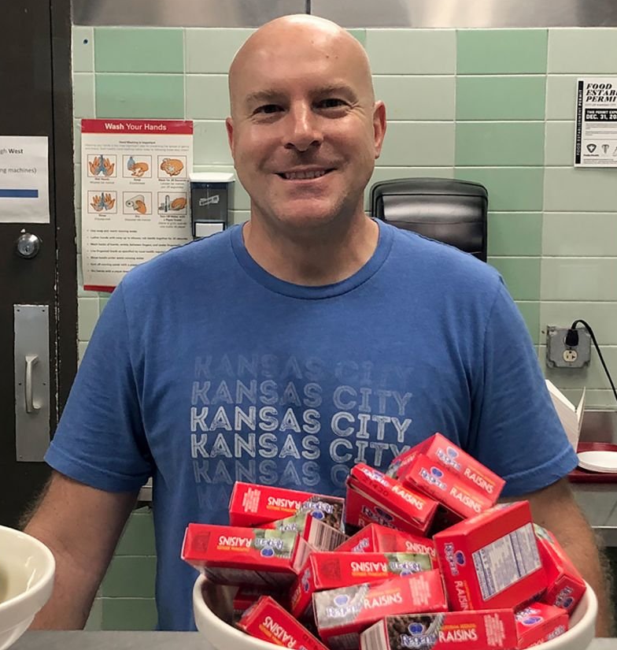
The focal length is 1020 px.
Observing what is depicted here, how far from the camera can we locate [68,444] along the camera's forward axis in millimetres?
1502

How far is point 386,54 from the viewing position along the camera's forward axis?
2.73 m

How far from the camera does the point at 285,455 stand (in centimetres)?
143

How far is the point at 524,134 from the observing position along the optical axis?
9.01 feet

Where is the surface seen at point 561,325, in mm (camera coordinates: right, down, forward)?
(686, 0, 2797)

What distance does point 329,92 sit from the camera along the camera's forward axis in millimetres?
1503

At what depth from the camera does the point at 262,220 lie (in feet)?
5.04

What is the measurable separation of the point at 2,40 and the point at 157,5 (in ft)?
1.46

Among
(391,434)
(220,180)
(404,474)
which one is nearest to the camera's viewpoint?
(404,474)

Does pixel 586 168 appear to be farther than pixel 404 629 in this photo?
Yes

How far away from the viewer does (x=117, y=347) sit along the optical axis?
1.52 metres

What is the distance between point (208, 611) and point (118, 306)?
871 mm

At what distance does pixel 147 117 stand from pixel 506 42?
977 millimetres

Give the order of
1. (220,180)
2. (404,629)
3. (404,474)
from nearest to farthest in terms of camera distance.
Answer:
(404,629), (404,474), (220,180)

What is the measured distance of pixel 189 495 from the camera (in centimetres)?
148

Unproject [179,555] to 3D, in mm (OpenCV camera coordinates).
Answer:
(-186, 334, 1461)

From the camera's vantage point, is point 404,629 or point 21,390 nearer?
point 404,629

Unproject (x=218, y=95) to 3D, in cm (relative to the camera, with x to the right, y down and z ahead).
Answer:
(-24, -62, 275)

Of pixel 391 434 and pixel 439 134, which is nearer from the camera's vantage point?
pixel 391 434

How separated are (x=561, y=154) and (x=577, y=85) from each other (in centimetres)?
18

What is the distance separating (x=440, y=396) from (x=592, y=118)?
153cm

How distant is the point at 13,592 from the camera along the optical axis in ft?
2.87

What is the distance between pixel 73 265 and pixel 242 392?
4.91ft
